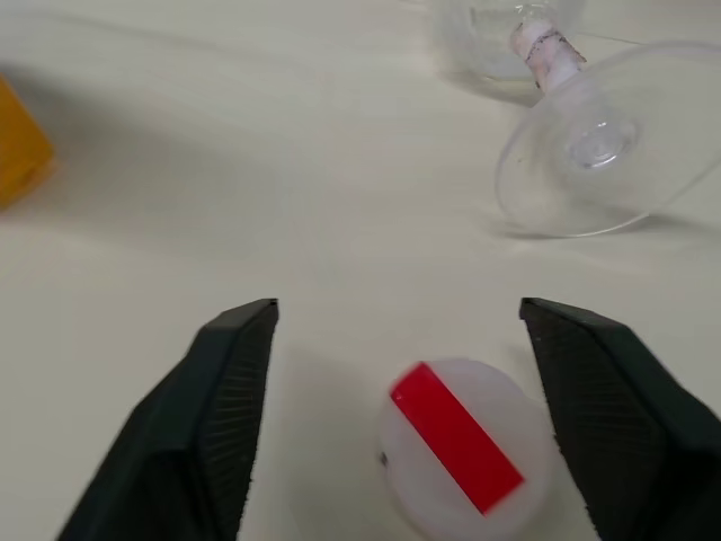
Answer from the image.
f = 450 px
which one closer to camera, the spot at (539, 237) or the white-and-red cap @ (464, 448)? the white-and-red cap @ (464, 448)
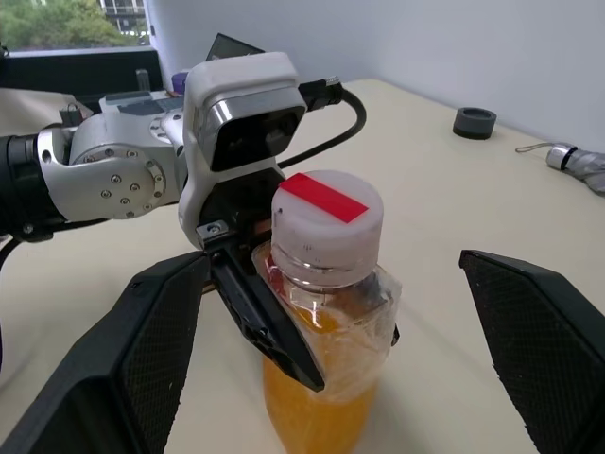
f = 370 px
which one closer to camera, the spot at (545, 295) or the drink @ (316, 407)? the spot at (545, 295)
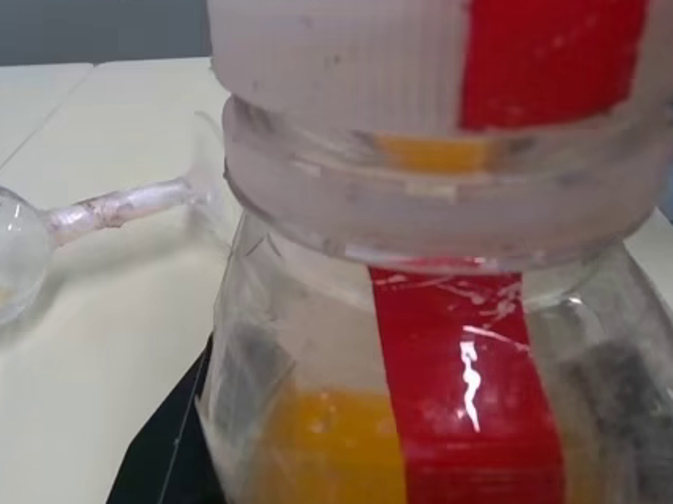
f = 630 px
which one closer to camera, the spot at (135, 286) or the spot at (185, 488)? the spot at (185, 488)
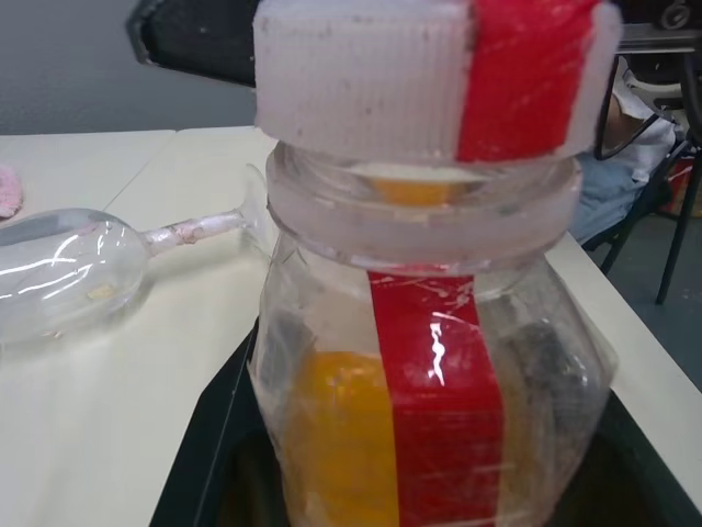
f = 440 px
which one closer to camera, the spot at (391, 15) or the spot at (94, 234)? the spot at (391, 15)
